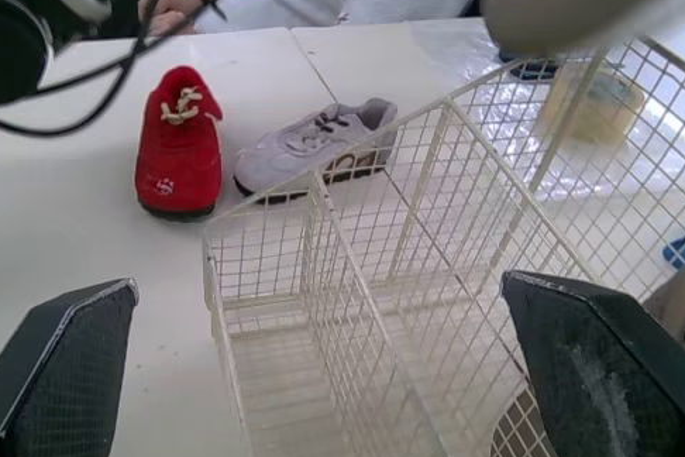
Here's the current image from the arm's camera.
<question>If the arm slides the small grey shoe located at [327, 138] to the right in the image, does that move it away from or toward the red shoe located at [179, 155]?</question>
<answer>Away from.</answer>
<question>Which side should I shove the red shoe located at [179, 155] from, left or right, so it slides out of the frame across the more distant side edge?</question>
<answer>Left.</answer>
